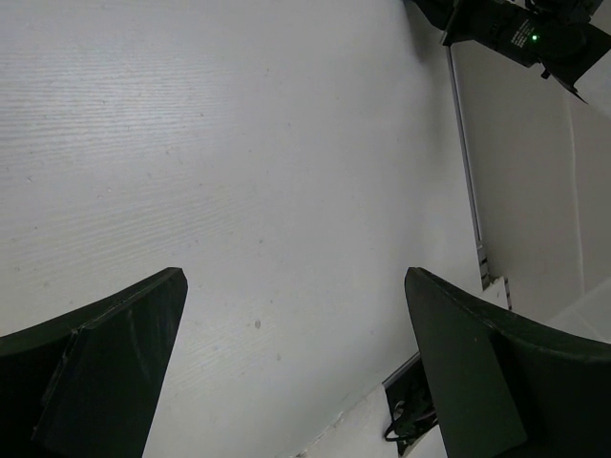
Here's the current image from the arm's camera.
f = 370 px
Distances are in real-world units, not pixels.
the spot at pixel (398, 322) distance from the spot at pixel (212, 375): 28 centimetres
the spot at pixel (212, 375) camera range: 34 centimetres
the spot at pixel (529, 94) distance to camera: 62 centimetres
